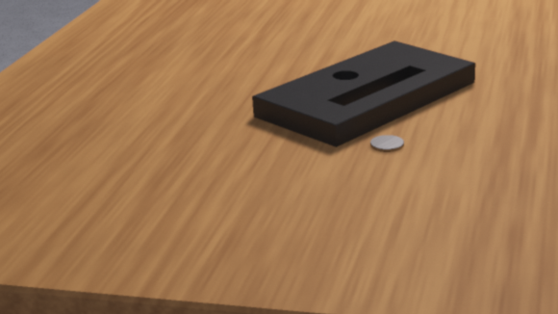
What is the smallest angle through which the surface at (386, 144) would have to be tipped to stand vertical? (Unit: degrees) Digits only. 88
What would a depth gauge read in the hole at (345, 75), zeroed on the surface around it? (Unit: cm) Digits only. 0.5
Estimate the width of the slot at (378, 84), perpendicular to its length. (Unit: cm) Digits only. 1.4
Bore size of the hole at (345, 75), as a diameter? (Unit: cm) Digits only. 1.6
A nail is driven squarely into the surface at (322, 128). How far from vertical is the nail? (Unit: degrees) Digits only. 90
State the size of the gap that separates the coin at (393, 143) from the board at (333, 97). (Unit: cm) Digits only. 1.0
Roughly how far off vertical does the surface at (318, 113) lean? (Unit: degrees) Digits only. 89
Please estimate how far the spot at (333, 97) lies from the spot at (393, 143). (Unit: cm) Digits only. 5.5
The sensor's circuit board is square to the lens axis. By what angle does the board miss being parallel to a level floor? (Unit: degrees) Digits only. 65
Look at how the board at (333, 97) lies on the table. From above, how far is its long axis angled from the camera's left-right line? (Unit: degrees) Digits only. 44
